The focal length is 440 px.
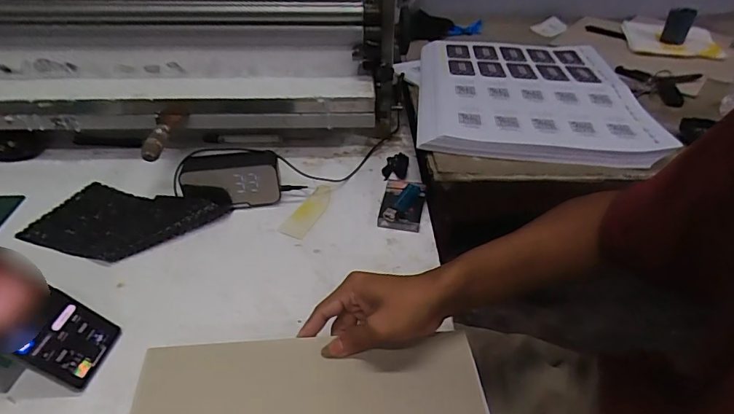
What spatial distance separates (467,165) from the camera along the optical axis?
61.5cm

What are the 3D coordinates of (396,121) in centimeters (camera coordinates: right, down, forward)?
(6.0, -17.4, 89.6)

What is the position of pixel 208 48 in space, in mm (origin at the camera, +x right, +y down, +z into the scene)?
(-282, -282, 787)

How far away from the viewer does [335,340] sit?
418 millimetres

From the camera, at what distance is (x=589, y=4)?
113.1 centimetres

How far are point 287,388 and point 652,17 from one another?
3.985 ft

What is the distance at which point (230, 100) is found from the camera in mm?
729

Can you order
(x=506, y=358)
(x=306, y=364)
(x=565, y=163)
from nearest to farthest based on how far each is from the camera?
(x=306, y=364) → (x=506, y=358) → (x=565, y=163)

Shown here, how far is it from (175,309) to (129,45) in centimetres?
54.0

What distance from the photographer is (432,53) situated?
37.04 inches

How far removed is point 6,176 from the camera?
76.8cm

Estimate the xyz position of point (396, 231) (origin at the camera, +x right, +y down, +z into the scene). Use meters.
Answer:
(0.042, 0.035, 0.634)

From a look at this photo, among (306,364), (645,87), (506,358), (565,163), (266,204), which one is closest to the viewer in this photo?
(306,364)

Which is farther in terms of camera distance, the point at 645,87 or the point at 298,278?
the point at 645,87

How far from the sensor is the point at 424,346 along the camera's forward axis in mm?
429

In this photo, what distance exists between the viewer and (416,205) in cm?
67.4

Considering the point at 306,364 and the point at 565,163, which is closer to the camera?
the point at 306,364

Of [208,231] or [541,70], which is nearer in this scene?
[208,231]

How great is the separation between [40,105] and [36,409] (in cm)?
53.1

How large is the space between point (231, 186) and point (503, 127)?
0.413 metres

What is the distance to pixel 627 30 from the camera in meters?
1.063

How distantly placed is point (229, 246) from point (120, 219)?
19.4cm

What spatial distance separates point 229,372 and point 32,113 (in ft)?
2.072
